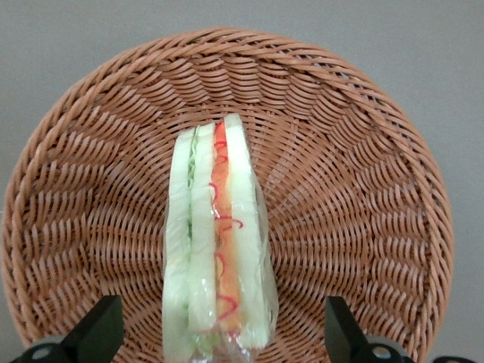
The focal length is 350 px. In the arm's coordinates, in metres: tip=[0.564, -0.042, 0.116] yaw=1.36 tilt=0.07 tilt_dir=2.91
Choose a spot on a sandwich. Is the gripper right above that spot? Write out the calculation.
Sandwich: at (218, 241)
Going straight down, the gripper lands at: (226, 302)
Gap right in the image: about -0.004 m
Gap up in the image: about 0.027 m
Image right, in the arm's axes = (cos(yaw), sin(yaw)) = (cos(1.36), sin(1.36)) = (0.209, 0.978)
Image up, in the arm's axes = (-sin(yaw), cos(yaw)) = (-0.978, 0.209)
Move = gap right * image right + gap up * image up = -0.004 * (0.209, 0.978) + 0.027 * (-0.978, 0.209) = (-0.027, 0.002) m
New position = tip + move = (0.564, -0.042) + (-0.027, 0.002) = (0.537, -0.040) m
Distance to move = sqrt((-0.027)^2 + 0.002^2) = 0.027 m
Lined up (within 0.02 m)? 0.027 >= 0.02, so no
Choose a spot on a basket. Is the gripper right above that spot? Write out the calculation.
Basket: at (357, 197)
Going straight down, the gripper lands at: (226, 302)
Gap right in the image: about 0.093 m
Gap up in the image: about 0.038 m
Image right, in the arm's axes = (cos(yaw), sin(yaw)) = (cos(1.36), sin(1.36)) = (0.209, 0.978)
Image up, in the arm's axes = (-sin(yaw), cos(yaw)) = (-0.978, 0.209)
Move = gap right * image right + gap up * image up = 0.093 * (0.209, 0.978) + 0.038 * (-0.978, 0.209) = (-0.018, 0.099) m
New position = tip + move = (0.564, -0.042) + (-0.018, 0.099) = (0.546, 0.057) m
Distance to move = sqrt((-0.018)^2 + 0.099^2) = 0.101 m
Lined up (within 0.02 m)? 0.101 >= 0.02, so no
